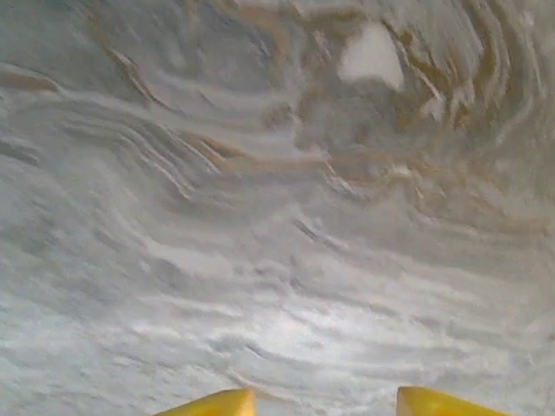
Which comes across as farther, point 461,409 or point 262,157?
point 262,157

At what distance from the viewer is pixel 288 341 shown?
177 millimetres

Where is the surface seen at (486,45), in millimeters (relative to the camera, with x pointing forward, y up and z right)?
(168, 52, 67)

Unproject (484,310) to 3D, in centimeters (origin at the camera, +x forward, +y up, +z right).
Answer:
(19.9, -3.9, 8.0)

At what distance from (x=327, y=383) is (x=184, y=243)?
2.93 inches

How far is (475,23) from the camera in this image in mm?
164

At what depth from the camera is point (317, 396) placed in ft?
0.612

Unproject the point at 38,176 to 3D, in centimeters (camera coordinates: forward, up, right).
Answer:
(14.0, 0.8, -6.0)

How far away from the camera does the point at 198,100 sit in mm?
147

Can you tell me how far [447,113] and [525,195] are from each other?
4.8 cm

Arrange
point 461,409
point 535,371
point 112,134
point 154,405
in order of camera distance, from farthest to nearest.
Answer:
1. point 535,371
2. point 154,405
3. point 112,134
4. point 461,409

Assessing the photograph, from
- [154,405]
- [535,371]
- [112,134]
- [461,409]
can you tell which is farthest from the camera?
[535,371]

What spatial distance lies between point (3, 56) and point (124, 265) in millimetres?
61

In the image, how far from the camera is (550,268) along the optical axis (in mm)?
204

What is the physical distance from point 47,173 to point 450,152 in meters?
0.122

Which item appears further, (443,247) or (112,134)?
(443,247)

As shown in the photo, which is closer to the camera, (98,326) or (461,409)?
(461,409)

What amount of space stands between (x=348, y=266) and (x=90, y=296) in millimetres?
79

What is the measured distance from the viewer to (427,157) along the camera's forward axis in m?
0.173

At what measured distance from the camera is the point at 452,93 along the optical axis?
0.169 meters

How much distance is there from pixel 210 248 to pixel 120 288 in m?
0.027

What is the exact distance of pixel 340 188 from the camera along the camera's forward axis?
0.546 ft

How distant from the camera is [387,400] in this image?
0.647 ft
